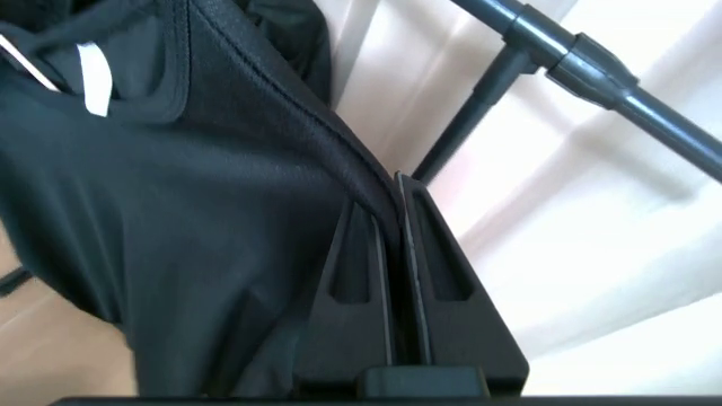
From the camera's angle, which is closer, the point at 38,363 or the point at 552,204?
the point at 552,204

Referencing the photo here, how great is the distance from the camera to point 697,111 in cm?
38.0

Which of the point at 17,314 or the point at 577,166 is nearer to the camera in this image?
the point at 577,166

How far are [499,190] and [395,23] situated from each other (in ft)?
0.97

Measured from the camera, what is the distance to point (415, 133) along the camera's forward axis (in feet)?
1.89

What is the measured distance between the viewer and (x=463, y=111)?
0.30 metres

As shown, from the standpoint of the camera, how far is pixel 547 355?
2.311ft

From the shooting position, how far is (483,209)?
0.62 m

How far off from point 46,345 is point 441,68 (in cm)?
119.6

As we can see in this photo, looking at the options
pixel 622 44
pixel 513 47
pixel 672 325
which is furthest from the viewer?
pixel 672 325

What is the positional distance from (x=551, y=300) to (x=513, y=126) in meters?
0.33

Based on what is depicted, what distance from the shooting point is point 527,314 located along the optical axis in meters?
0.69

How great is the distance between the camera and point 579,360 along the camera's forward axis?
66.4 centimetres

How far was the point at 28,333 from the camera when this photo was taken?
95.8 centimetres

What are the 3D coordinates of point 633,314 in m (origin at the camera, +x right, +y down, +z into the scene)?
(0.426, 0.175, 0.559)

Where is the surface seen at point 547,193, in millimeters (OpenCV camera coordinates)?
(279, -13, 538)

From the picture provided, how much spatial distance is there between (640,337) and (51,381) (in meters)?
1.31

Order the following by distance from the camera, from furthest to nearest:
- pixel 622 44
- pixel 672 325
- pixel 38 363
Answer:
pixel 38 363, pixel 672 325, pixel 622 44

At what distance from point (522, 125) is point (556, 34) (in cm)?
28.2

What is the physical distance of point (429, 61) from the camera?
0.50 metres

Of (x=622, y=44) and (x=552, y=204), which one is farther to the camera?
(x=552, y=204)

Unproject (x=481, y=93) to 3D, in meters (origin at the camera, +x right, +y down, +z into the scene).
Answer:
(0.093, -0.084, 0.279)

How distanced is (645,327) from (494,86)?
1.747ft
